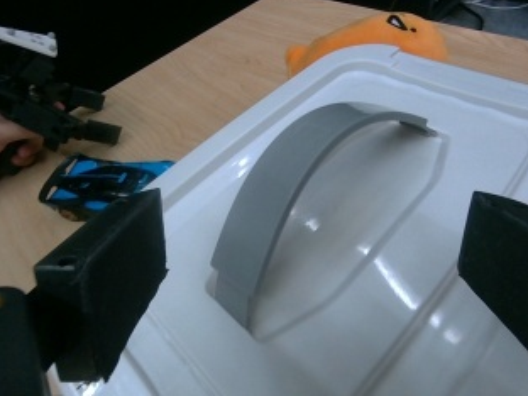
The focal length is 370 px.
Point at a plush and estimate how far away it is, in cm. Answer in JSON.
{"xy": [401, 29], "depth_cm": 31.5}
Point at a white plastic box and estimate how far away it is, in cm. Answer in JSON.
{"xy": [374, 325], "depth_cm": 12.9}
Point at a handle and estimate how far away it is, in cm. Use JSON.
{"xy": [291, 158], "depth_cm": 13.3}
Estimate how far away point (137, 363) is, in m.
0.138
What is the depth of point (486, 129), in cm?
17.9
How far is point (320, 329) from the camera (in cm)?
13.2
